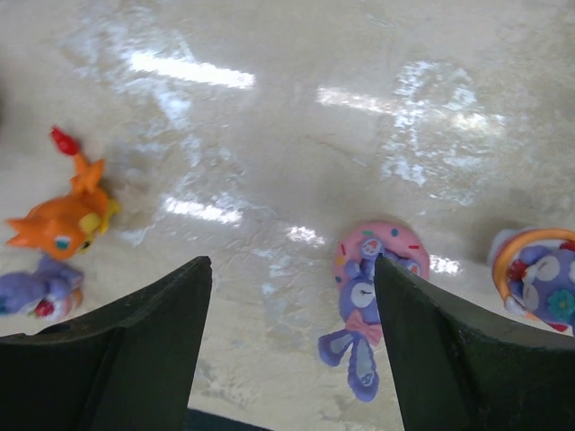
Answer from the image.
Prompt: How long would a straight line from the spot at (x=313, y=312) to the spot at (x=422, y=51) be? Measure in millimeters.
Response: 189 mm

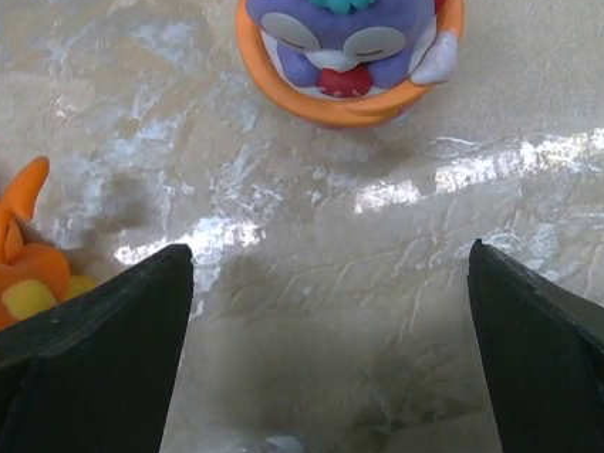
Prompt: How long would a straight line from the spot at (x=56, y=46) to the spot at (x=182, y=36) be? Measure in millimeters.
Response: 46 mm

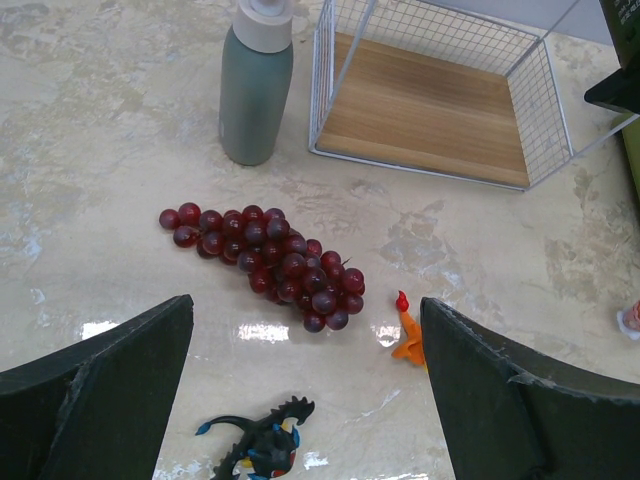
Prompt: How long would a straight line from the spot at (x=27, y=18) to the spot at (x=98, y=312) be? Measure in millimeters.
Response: 335 mm

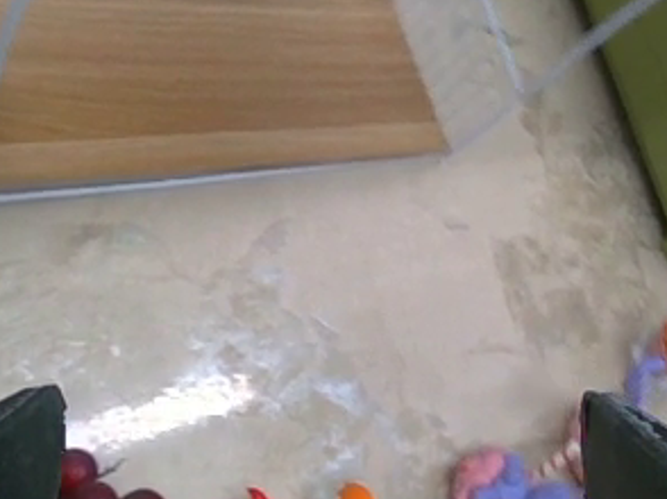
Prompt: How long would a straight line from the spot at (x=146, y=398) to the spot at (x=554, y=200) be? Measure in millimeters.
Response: 327 mm

